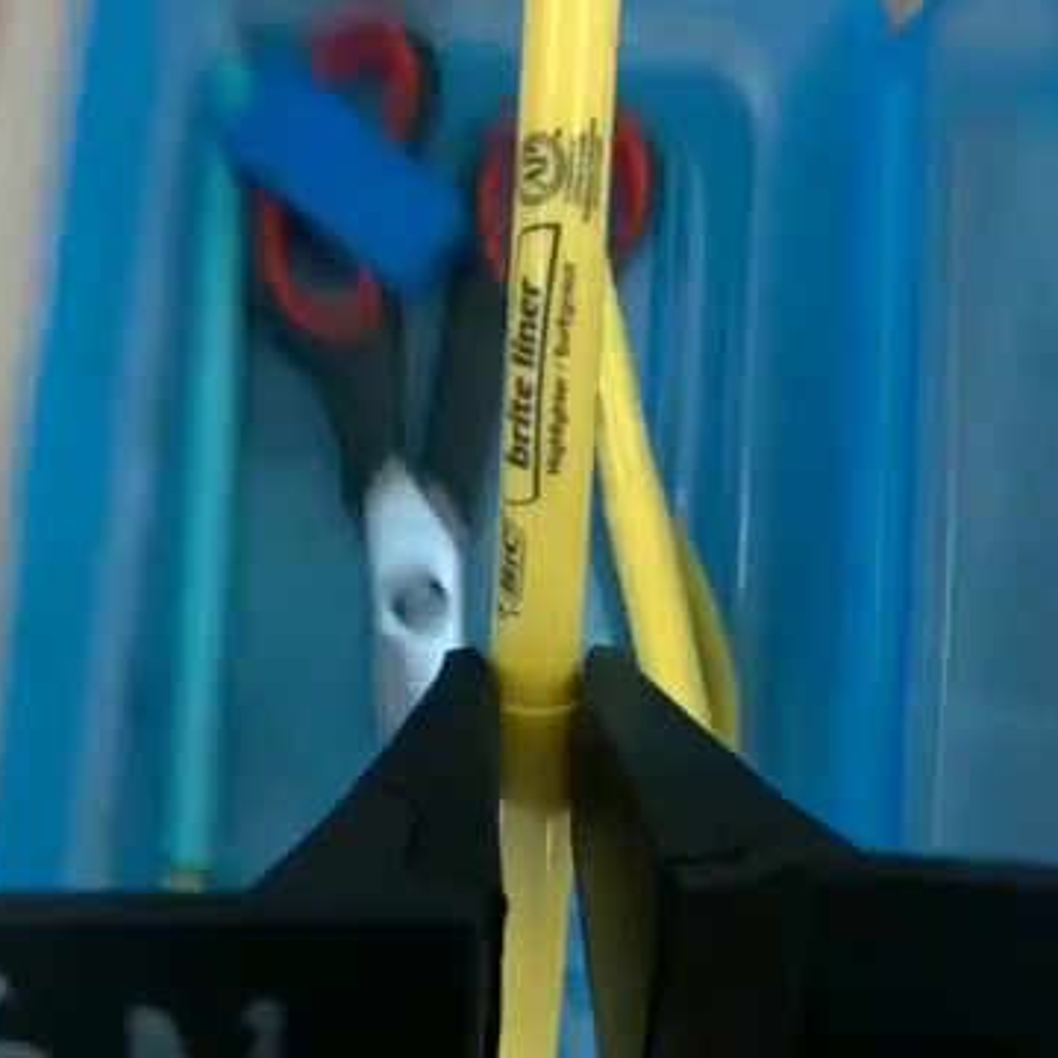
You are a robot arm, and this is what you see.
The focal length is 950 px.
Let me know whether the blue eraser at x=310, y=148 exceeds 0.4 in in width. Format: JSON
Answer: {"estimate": true}
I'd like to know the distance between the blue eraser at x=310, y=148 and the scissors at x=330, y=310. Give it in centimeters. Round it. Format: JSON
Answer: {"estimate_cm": 3}
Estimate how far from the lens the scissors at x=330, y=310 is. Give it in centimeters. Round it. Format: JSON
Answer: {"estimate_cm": 18}
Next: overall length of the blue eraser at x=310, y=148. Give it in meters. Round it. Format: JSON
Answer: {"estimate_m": 0.05}
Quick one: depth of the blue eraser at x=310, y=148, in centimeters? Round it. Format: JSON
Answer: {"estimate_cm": 18}
